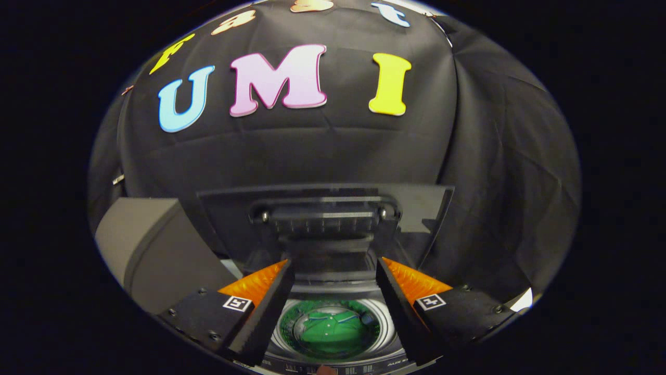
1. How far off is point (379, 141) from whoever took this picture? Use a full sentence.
The distance from the camera to point (379, 141) comes out to 23.4 inches.
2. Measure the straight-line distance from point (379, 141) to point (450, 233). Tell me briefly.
The distance of point (379, 141) from point (450, 233) is about 23.6 inches.
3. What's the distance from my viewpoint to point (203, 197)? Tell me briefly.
Point (203, 197) appears at a camera distance of 7.0 inches.
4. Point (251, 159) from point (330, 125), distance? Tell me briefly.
The distance of point (251, 159) from point (330, 125) is about 12.4 inches.
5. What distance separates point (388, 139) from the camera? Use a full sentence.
The distance from the camera to point (388, 139) comes out to 23.3 inches.
